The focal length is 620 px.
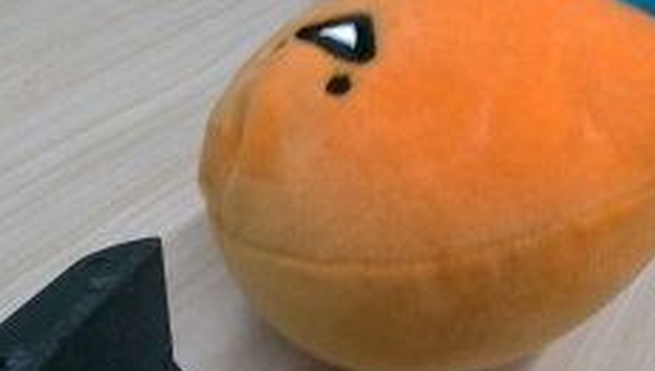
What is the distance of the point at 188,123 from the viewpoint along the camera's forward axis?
0.944 feet

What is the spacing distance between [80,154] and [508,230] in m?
0.205

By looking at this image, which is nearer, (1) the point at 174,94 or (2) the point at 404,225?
(2) the point at 404,225

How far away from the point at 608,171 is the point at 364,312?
0.202ft

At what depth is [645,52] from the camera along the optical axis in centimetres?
13.8

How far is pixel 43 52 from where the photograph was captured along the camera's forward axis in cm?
33.0

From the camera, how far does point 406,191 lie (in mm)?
127

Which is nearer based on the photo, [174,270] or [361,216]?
[361,216]

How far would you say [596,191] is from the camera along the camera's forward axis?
0.129 meters

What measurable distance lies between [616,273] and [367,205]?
6.5 cm

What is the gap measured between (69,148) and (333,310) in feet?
0.595

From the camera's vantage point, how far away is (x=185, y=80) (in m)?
0.313

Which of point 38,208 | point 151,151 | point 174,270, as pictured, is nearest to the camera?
point 174,270

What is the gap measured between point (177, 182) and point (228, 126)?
11.7 centimetres

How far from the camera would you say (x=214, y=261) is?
22.7cm

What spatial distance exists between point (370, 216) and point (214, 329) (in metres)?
0.099

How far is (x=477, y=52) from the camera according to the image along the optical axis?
131 mm

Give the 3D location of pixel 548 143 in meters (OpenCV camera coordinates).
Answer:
(0.046, -0.009, 0.127)

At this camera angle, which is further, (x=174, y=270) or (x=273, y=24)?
(x=273, y=24)

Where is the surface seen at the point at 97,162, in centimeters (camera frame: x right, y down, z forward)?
(-9.6, -0.9, 26.7)

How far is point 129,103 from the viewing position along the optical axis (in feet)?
0.979

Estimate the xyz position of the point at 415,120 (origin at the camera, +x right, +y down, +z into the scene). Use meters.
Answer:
(0.019, -0.013, 0.128)

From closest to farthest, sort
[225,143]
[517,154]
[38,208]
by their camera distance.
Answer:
[517,154] < [225,143] < [38,208]
